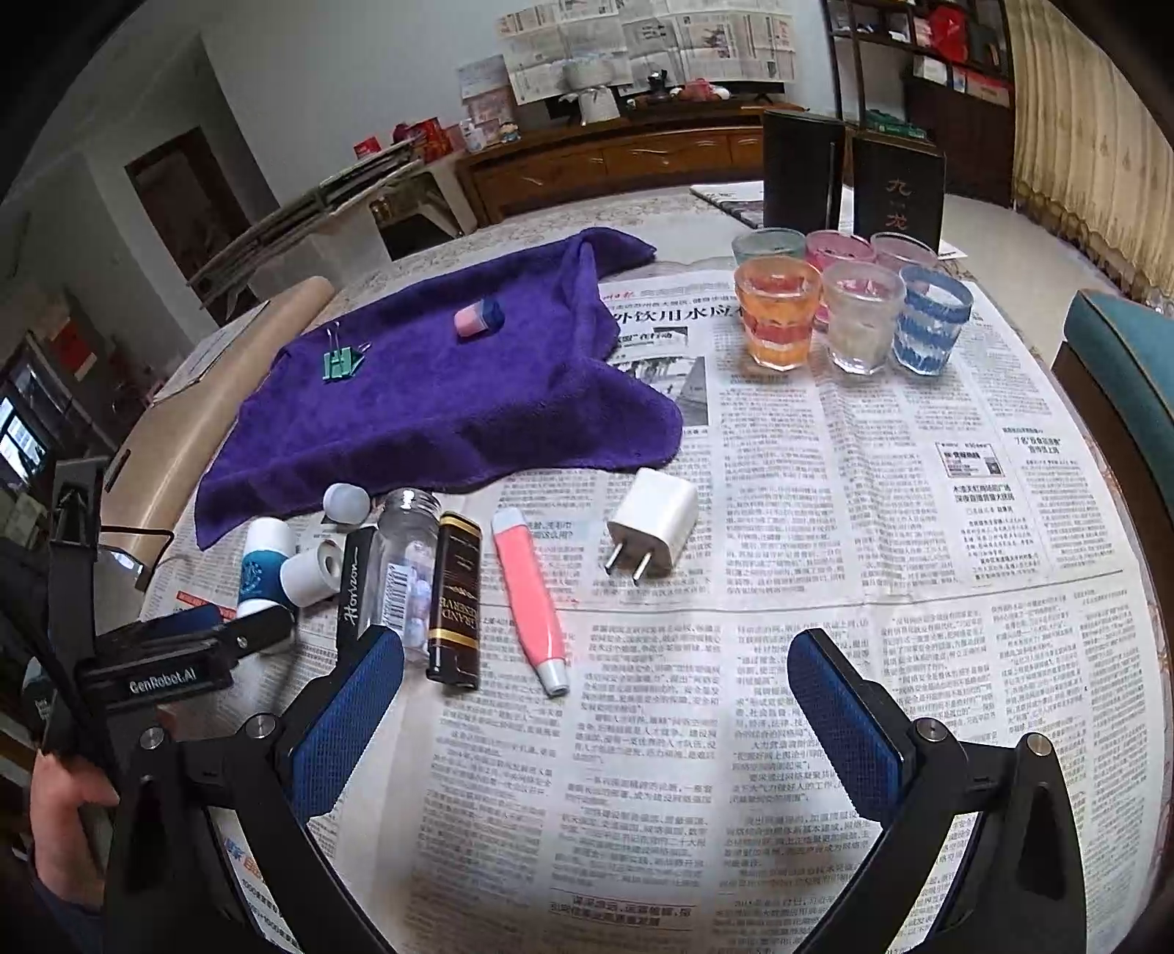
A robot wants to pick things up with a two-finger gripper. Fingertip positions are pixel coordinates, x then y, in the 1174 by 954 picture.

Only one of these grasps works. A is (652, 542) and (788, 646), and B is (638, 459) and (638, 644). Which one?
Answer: B

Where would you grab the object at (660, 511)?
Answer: [[602, 522], [706, 563]]

